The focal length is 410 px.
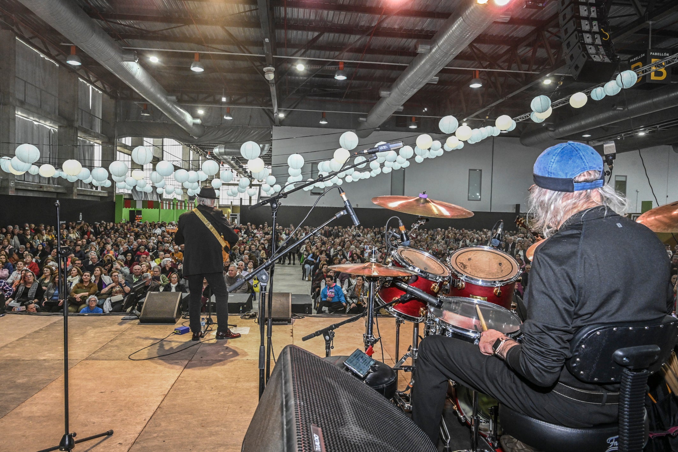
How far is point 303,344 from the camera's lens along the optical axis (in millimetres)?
3666

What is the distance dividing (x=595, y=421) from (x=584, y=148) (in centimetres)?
86

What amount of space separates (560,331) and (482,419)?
1340mm

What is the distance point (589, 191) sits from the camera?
131cm

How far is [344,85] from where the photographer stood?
564 inches

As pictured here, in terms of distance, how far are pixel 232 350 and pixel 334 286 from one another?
3.62 metres

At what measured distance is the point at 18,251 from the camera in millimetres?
10523

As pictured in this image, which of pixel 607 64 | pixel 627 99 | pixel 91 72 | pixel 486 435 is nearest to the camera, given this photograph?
pixel 486 435

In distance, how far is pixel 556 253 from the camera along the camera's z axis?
117 centimetres

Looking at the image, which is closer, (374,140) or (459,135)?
(459,135)

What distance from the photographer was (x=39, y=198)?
1419cm

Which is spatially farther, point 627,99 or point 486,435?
point 627,99

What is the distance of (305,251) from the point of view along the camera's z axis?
499 inches

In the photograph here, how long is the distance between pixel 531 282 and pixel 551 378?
284 mm

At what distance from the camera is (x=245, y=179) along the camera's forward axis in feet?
42.7

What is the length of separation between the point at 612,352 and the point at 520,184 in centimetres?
1974

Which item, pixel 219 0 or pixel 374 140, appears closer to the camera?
pixel 219 0

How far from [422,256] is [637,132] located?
15.4m

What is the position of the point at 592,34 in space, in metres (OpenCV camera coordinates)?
(2.85, -2.15, 4.57)

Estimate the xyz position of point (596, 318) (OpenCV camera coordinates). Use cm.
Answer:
(73, 26, 116)

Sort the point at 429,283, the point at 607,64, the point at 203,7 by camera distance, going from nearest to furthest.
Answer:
1. the point at 429,283
2. the point at 607,64
3. the point at 203,7

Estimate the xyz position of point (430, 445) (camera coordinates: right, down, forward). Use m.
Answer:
(0.24, 0.58, 1.08)

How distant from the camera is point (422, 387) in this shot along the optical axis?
1.66 m
